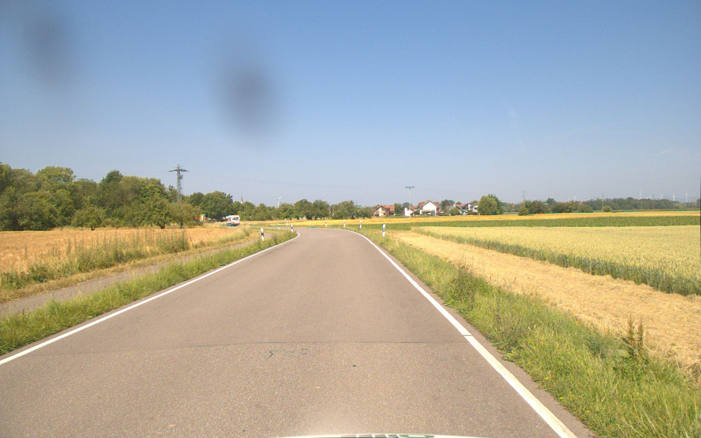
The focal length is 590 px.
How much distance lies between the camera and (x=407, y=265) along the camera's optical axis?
59.8 feet

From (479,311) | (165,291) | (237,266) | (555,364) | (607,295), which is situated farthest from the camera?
(237,266)

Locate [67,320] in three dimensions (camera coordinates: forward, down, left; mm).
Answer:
(9096, 1547, 4455)

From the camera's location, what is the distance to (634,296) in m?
14.6

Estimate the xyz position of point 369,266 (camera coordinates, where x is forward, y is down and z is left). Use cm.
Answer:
(1820, 151, -40)

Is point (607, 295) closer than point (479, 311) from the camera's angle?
No

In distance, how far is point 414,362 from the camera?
6.20 meters

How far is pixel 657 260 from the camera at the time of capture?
1767cm

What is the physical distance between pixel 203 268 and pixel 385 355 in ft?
41.0

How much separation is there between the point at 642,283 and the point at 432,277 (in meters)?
7.09

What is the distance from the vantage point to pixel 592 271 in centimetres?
2055

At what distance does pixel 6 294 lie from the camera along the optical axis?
48.8 ft

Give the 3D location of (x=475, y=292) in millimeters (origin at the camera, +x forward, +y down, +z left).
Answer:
(10496, 1312, -2125)

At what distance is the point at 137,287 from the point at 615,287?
12.3 metres

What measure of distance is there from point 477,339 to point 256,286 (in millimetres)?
7070

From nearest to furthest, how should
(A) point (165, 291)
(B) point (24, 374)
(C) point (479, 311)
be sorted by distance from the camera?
1. (B) point (24, 374)
2. (C) point (479, 311)
3. (A) point (165, 291)

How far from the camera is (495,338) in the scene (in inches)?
291

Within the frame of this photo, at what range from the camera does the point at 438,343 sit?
7.18 m

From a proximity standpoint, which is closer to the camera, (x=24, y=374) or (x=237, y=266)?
(x=24, y=374)

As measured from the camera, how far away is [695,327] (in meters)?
10.3

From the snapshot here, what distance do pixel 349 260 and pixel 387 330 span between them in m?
12.3

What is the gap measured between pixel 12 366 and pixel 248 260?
15.7m
